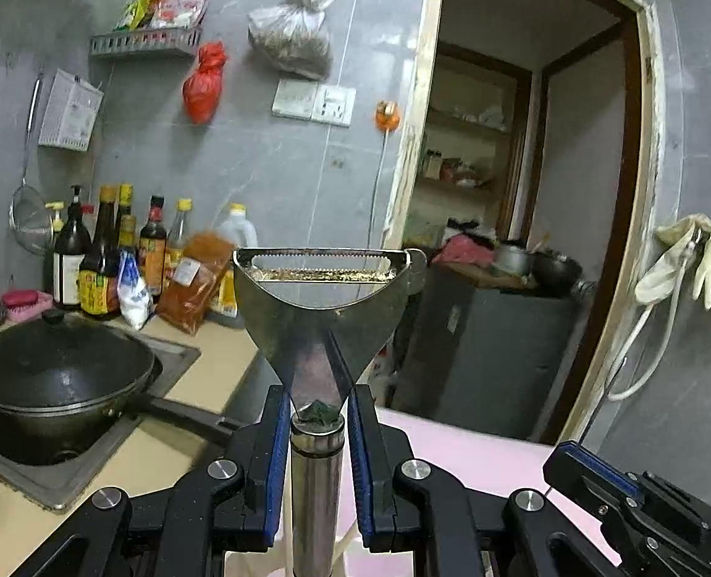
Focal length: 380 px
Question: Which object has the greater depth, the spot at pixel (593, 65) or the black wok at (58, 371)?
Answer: The spot at pixel (593, 65)

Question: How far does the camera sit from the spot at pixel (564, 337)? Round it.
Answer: Approx. 132 centimeters

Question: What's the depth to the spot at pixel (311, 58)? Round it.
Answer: Approx. 68 centimeters

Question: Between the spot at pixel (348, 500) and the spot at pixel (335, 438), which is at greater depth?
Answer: The spot at pixel (348, 500)

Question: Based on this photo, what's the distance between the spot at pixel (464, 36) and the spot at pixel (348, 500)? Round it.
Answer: Approx. 231 centimeters

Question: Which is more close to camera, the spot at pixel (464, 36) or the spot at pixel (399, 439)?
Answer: The spot at pixel (399, 439)

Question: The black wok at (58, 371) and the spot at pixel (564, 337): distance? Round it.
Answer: Approx. 153 centimeters

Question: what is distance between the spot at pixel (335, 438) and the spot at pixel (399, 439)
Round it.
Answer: Approx. 3 centimeters

